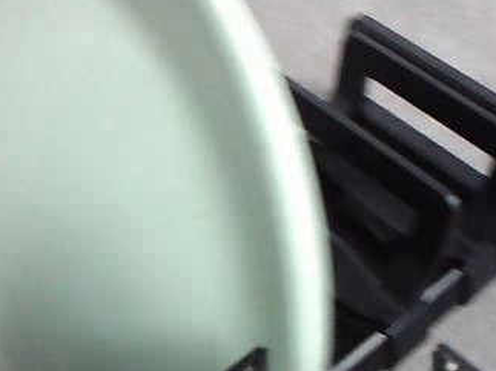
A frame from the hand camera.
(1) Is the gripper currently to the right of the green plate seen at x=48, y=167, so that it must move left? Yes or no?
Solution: Yes
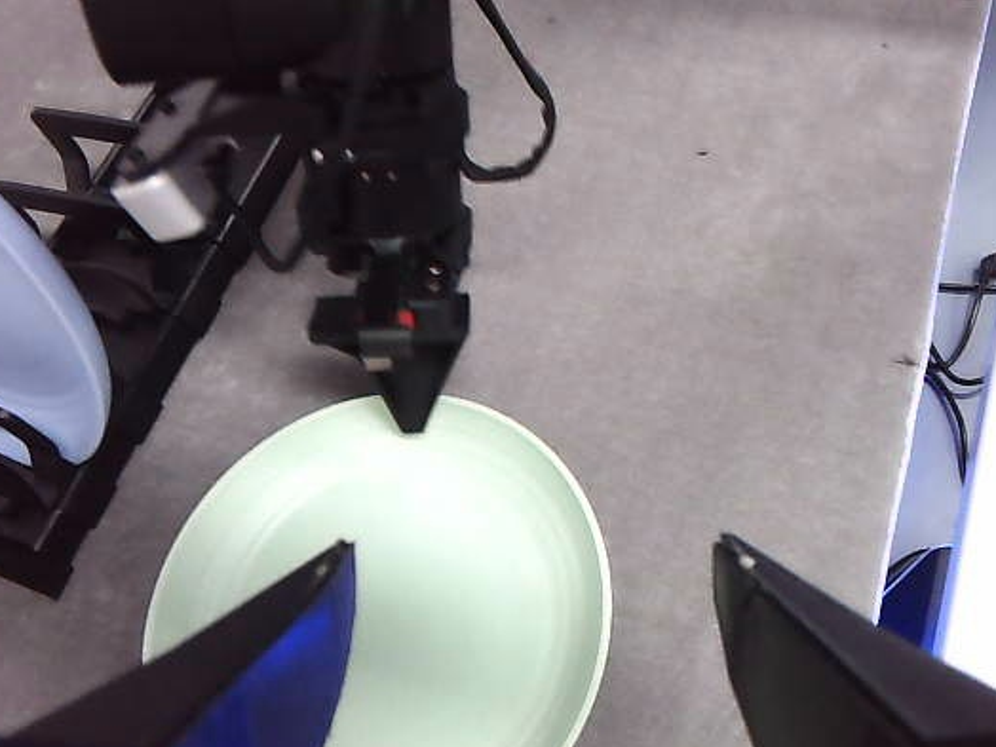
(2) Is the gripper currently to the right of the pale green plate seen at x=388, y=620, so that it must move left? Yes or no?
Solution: Yes
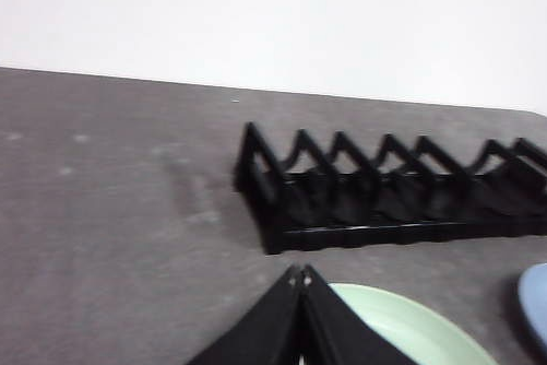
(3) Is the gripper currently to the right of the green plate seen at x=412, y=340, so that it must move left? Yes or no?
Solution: No
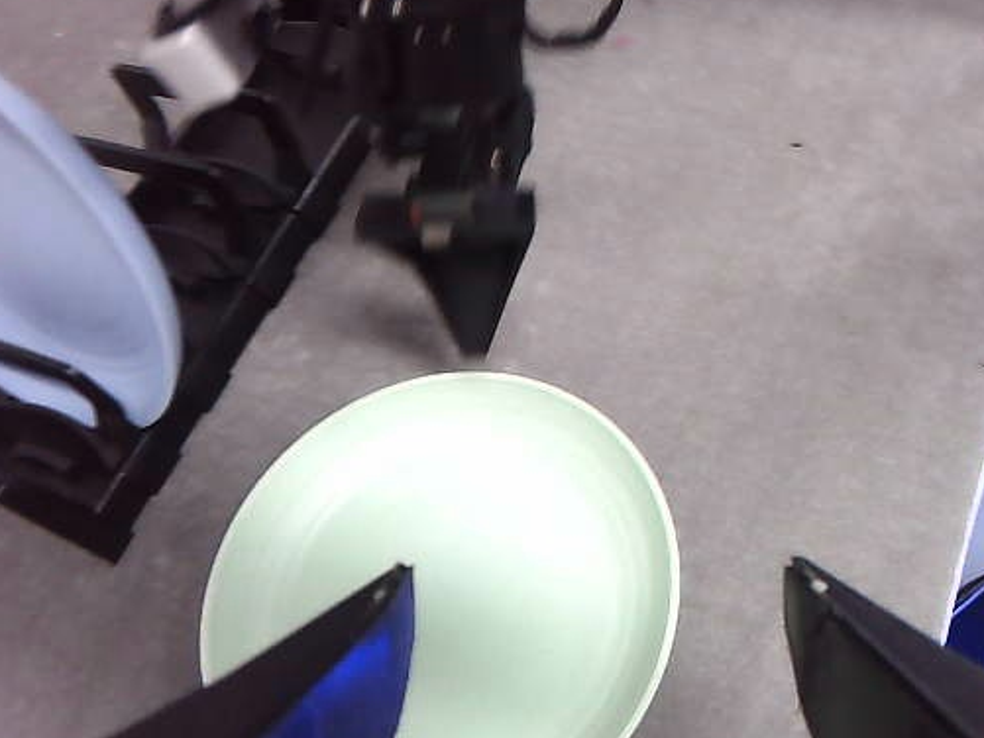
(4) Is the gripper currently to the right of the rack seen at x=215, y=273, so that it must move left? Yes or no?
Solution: Yes
